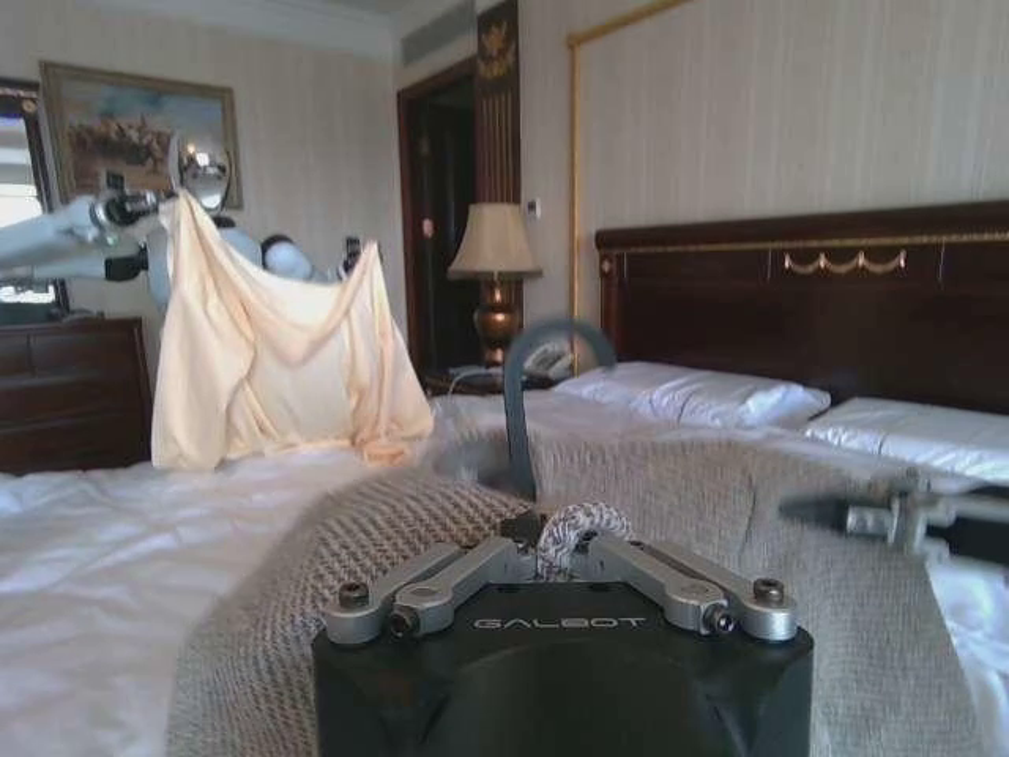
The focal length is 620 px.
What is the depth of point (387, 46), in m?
3.687
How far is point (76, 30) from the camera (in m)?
2.802
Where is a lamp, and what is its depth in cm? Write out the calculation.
Position in the image: (495, 256)
Endpoints: (475, 325), (518, 205)
Size in the image = sqrt((518 - 475)^2 + (325 - 205)^2) = 127 px
Physical size: about 56.7 cm
Distance from the camera = focal length * physical size / size in the image = 620 * 56.7 / 127 = 276.8 cm
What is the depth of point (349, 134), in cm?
362.7
